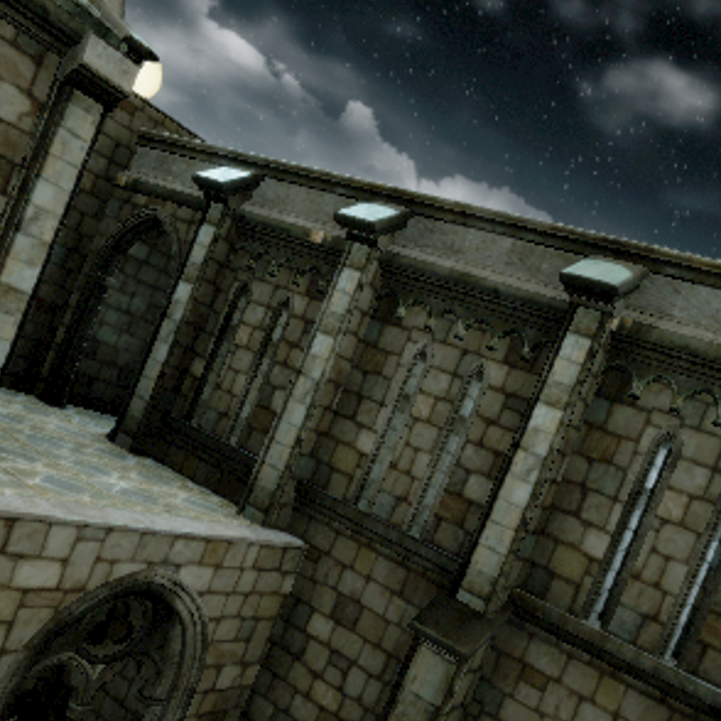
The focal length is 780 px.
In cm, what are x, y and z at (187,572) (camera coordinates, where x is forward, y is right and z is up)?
(965, -204, -260)

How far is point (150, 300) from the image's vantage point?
1682 centimetres

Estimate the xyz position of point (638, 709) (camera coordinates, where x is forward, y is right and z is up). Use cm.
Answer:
(797, 310, -388)

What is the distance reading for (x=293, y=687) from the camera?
1071 cm

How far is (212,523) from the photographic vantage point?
10.4 m

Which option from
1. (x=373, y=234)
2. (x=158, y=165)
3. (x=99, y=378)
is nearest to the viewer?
(x=373, y=234)

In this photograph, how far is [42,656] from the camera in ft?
28.8

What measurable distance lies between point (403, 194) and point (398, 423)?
3.28m

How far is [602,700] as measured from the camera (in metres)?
8.24

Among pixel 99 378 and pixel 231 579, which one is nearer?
pixel 231 579

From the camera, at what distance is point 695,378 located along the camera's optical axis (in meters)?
8.70

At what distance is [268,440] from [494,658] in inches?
180

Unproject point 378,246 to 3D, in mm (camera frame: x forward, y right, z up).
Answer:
(11409, 339, 1545)

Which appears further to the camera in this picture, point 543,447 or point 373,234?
point 373,234

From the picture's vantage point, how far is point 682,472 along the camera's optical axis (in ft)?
27.9

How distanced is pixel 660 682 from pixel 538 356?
4258mm

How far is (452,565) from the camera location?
31.7ft

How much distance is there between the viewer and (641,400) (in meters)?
9.02

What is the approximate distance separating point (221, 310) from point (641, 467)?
7.55 meters

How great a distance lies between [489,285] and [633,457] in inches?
117

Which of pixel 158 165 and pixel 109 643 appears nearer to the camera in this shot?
pixel 109 643

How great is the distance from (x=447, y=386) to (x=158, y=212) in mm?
6713

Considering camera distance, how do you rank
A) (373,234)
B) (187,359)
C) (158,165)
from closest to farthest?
(373,234)
(187,359)
(158,165)
